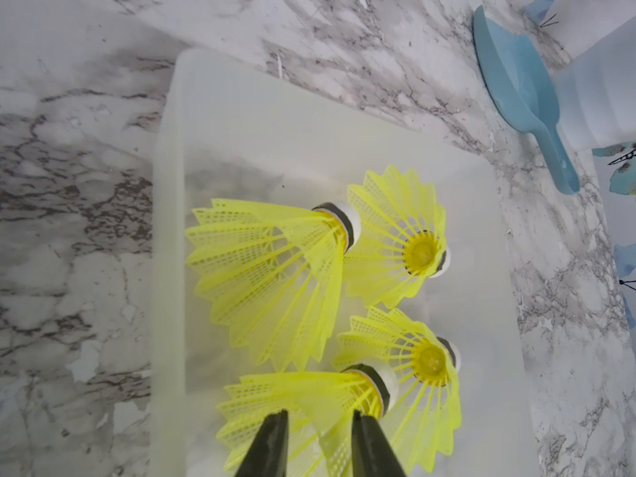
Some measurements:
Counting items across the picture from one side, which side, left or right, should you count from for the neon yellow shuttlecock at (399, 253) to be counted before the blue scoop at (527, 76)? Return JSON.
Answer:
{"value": "left"}
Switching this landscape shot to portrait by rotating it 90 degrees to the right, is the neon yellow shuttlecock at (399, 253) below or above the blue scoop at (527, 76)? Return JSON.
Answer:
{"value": "above"}
